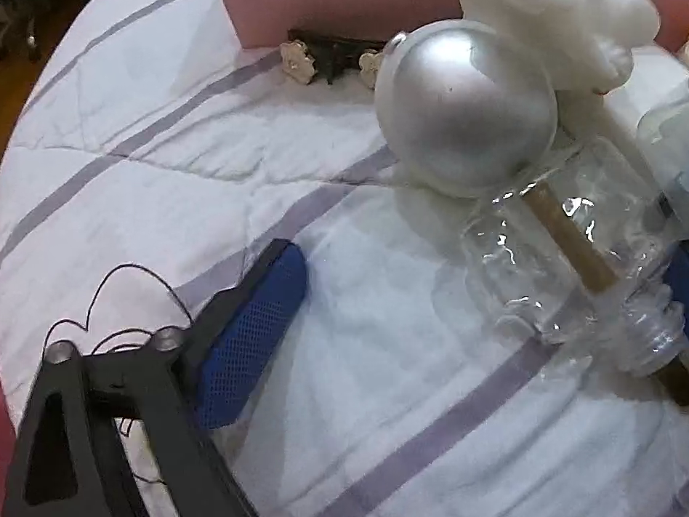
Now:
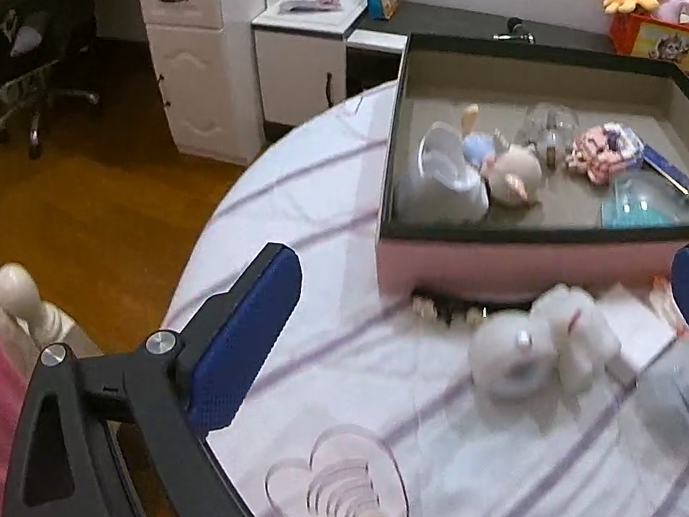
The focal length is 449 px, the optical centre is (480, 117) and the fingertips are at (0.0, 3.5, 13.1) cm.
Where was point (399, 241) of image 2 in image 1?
out of view
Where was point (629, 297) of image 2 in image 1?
[648, 47]
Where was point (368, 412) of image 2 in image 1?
[171, 241]
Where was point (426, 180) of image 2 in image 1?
out of view
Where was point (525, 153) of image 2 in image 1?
out of view
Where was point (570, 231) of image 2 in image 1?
out of view
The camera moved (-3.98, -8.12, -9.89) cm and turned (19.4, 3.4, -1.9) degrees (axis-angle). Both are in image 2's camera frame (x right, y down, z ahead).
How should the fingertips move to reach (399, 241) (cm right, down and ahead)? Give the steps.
In image 1: out of view, so can't triangulate
Depth by eye ≈ 22.2 cm
Right of the camera ≈ -4.2 cm
Down from the camera ≈ 6.4 cm
From the fingertips = (right, down, depth) - fingertips = (-4.2, 6.4, 22.2) - (0.0, 3.5, 13.1) = (-4.2, 2.9, 9.1) cm
Between the fingers? no
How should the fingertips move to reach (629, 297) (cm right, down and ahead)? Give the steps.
In image 1: (648, 47)
Lens distortion: too large to triangulate
Depth by eye ≈ 24.2 cm
Right of the camera ≈ 8.9 cm
Down from the camera ≈ 10.8 cm
From the fingertips = (right, down, depth) - fingertips = (8.9, 10.8, 24.2) - (0.0, 3.5, 13.1) = (8.9, 7.3, 11.1) cm
Between the fingers? no
